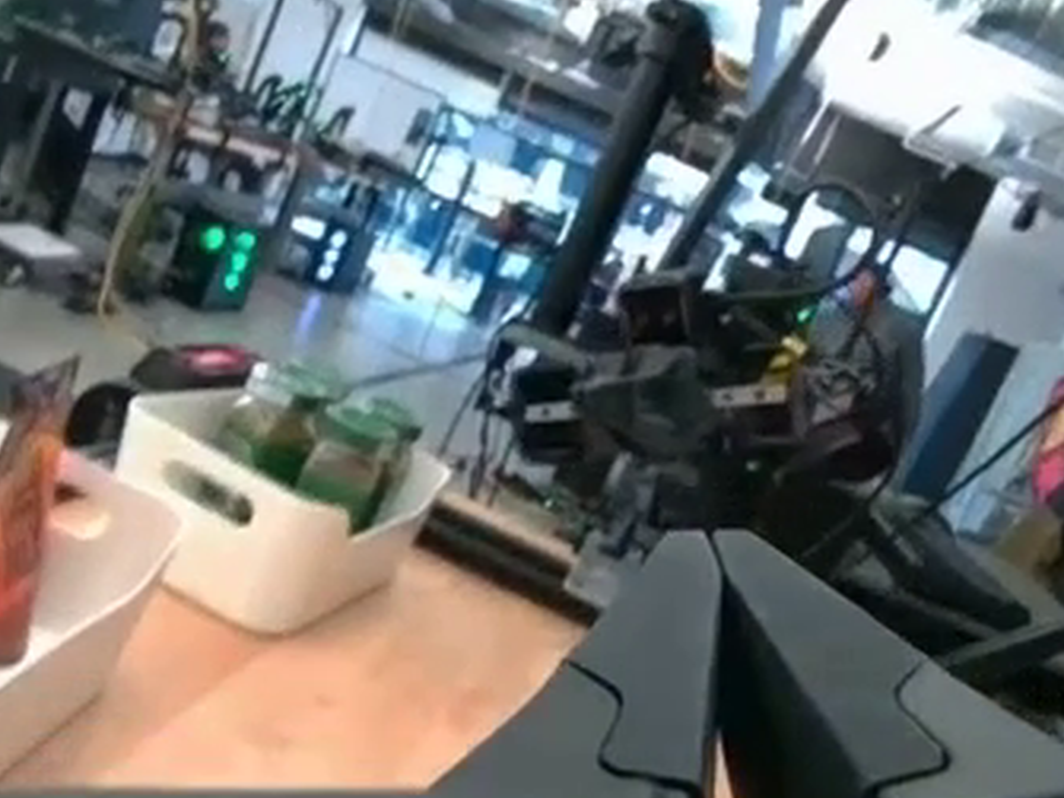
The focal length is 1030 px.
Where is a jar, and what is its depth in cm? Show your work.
Location: (344, 468)
Edge pixels: (311, 453), (383, 478)
Size in the image = sqrt((383 - 311)^2 + (478 - 453)^2) = 76 px
True size ≈ 4.4 cm
Distance = focal length * true size / size in the image = 1030 * 4.4 / 76 = 59.6 cm
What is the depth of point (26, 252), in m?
3.990
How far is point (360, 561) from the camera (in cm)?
60.2
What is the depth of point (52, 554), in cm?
45.1
